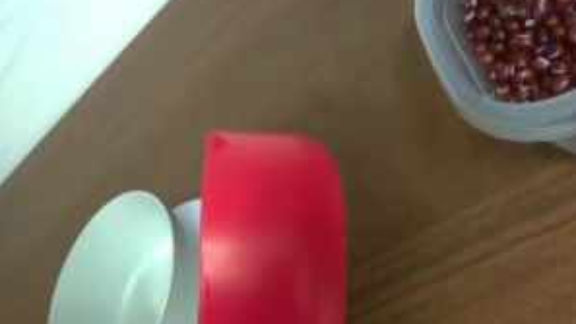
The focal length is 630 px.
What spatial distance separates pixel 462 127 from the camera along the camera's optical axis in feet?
1.09

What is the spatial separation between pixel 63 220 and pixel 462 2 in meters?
0.46

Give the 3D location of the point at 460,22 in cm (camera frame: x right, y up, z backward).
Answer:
(7.2, 5.8, -28.2)

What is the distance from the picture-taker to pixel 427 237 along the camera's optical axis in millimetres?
319

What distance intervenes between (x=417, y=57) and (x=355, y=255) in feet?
0.39

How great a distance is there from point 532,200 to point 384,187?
0.08 meters

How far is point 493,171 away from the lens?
0.31 meters

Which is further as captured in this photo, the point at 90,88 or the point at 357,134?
the point at 90,88

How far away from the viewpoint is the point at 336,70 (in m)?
0.42

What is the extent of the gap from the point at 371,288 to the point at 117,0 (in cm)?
43.7

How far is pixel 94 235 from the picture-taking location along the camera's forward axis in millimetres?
379

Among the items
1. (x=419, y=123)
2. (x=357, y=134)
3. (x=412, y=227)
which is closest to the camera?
(x=412, y=227)

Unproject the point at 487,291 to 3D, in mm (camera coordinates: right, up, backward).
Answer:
(87, -58, -286)

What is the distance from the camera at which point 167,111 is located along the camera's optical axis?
0.55m

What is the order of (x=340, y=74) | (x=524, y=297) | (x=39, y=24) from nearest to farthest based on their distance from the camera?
(x=524, y=297), (x=340, y=74), (x=39, y=24)

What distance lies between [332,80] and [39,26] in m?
0.37

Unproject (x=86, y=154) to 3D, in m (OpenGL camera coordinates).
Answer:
(-0.208, 0.008, -0.632)

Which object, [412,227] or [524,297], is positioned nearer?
[524,297]

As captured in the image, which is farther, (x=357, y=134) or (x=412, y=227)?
(x=357, y=134)

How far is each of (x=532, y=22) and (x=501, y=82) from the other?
0.084 feet

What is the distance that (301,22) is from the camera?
0.47 meters

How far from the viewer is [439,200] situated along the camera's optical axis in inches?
12.73

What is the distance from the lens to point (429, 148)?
0.34m
